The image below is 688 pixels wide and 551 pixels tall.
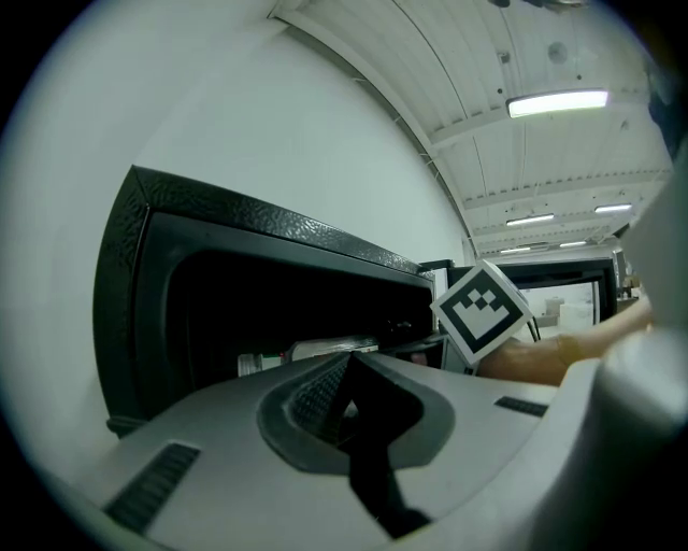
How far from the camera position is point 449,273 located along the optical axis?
0.779 ft

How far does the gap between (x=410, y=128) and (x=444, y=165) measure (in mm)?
860

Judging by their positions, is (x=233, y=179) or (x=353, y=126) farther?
(x=353, y=126)

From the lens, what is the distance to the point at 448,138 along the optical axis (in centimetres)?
133.2

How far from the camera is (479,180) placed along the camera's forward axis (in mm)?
1970

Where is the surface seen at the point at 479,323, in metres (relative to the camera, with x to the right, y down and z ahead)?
(0.107, 0.040, 0.104)

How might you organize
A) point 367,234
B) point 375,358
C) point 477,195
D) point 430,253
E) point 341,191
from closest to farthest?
point 375,358
point 341,191
point 367,234
point 430,253
point 477,195

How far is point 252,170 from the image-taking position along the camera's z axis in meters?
0.37

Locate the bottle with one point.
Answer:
(323, 351)

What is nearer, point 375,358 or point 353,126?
point 375,358

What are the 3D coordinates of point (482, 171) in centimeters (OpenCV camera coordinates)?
(206.3, -153.4, 177.3)

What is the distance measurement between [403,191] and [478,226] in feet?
11.81

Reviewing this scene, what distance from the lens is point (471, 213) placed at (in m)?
2.75

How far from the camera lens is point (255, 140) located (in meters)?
0.37

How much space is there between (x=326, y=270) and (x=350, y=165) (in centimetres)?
76.5

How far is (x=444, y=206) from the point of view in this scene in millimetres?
2076

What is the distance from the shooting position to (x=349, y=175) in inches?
26.18

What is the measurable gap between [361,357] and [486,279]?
12.0cm
